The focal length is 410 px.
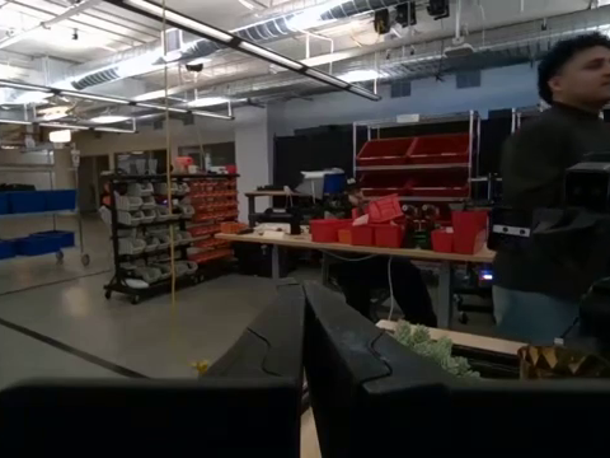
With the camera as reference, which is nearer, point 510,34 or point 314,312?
point 314,312

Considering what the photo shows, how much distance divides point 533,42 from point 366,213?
9.966 feet

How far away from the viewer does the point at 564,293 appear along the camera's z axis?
1.08 m

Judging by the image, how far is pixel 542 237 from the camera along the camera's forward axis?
43.5 cm

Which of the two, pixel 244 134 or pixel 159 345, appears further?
pixel 244 134

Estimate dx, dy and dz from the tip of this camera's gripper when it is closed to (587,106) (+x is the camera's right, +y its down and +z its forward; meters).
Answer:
(0.801, -0.369, 1.125)

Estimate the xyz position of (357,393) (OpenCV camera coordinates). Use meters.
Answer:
(0.008, 0.025, 0.062)

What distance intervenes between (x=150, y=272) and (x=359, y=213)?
2407 mm

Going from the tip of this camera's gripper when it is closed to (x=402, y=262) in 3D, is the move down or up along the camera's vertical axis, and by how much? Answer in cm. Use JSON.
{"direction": "down", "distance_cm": 16.9}

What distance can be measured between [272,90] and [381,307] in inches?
138.00

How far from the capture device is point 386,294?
2563 millimetres

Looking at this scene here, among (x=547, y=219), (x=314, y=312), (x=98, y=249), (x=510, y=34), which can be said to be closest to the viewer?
(x=314, y=312)

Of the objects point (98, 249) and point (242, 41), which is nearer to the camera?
point (242, 41)

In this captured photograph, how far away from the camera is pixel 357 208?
2.42 metres

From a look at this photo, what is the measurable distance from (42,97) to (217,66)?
2316mm

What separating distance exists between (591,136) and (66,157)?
5.68m

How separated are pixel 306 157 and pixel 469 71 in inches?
83.94

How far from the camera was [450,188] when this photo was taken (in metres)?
3.51

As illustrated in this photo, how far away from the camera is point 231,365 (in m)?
0.06

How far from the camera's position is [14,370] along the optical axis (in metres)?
2.49

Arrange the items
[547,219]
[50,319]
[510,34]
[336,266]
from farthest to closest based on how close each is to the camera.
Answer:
[510,34] → [50,319] → [336,266] → [547,219]

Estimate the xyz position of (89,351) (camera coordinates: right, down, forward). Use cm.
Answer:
(-151.7, 86.4, 275.5)

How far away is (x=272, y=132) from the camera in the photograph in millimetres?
5372

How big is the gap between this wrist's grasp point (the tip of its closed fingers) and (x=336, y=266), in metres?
2.54

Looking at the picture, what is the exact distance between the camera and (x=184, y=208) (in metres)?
4.21

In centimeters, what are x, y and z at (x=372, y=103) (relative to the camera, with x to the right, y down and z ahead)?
(83.3, -155.9, 521.8)

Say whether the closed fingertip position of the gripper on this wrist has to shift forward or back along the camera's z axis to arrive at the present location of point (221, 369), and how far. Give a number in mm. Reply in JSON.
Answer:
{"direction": "back", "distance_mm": 49}
